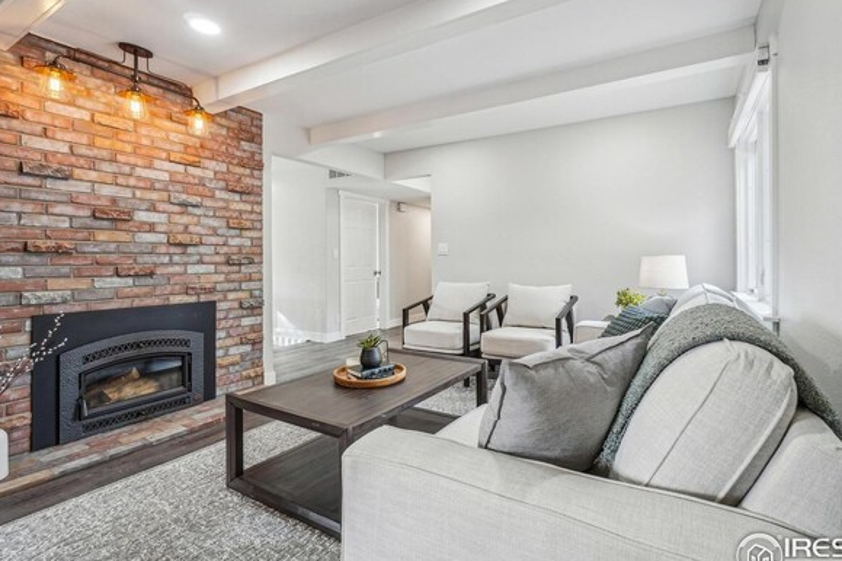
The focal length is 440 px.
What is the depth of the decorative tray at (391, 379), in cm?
210.4
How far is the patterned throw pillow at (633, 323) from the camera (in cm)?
195.2
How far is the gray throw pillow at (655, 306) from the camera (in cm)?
218.6
